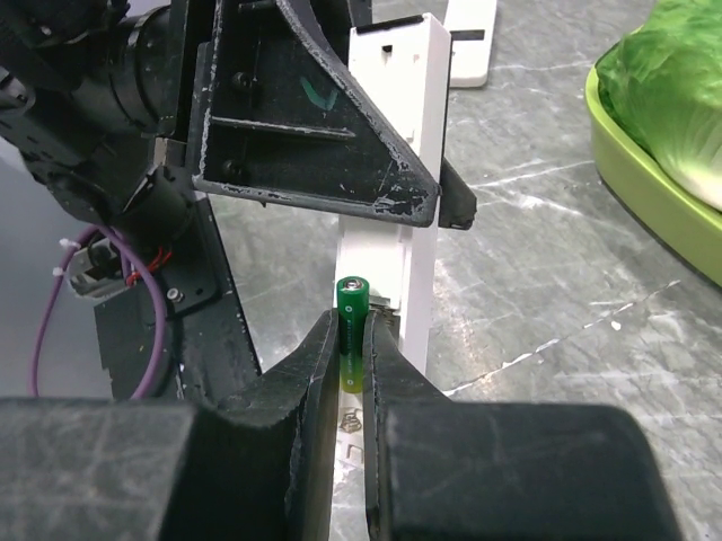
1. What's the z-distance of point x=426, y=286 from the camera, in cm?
Around 15.2 cm
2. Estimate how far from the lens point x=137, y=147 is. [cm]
Around 31.6 cm
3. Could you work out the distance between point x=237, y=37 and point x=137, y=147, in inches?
Around 8.2 in
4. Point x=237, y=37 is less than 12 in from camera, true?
Yep
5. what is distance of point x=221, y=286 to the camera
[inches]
Around 15.3 in
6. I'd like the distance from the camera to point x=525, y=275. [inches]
Around 13.7 in
